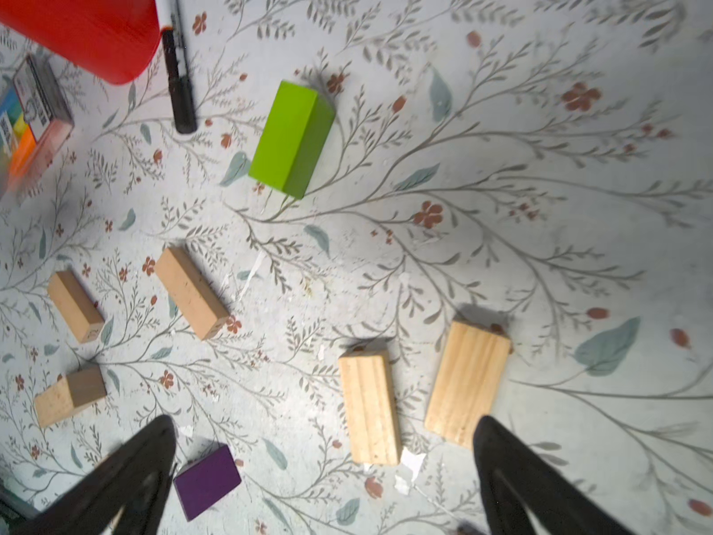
Q1. What's the span of the pale wood block at <475, 350> along its longest direction?
A. 1.7 cm
B. 6.0 cm
C. 0.9 cm
D. 3.2 cm
A1. B.

Q2. which one closer to camera, the green block at <300, 119> or the pale wood block at <475, 350>?
A. the pale wood block
B. the green block
A2. A.

Q3. need width of the green block at <300, 119>
A. 3.9 cm
B. 2.3 cm
A3. A.

